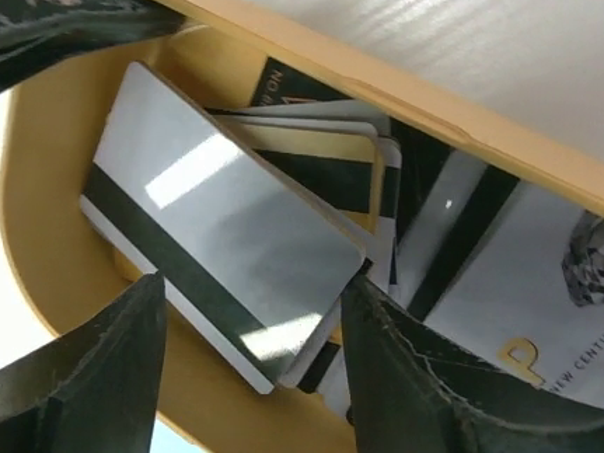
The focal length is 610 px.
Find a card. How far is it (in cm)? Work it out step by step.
Position in the image: (188, 204)
Opposite edges: (100, 142), (319, 324)
Apparent span = sqrt((319 - 100)**2 + (324 - 142)**2) = 285 px
Physical span ~ 7.9 cm
Depth = focal length * physical span / apparent span = 610 * 7.9 / 285 = 16.9 cm
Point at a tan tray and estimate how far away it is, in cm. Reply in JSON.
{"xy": [275, 435], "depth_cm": 15.6}
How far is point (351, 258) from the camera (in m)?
0.141
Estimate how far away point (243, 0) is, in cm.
17.0
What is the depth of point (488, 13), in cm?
15.0
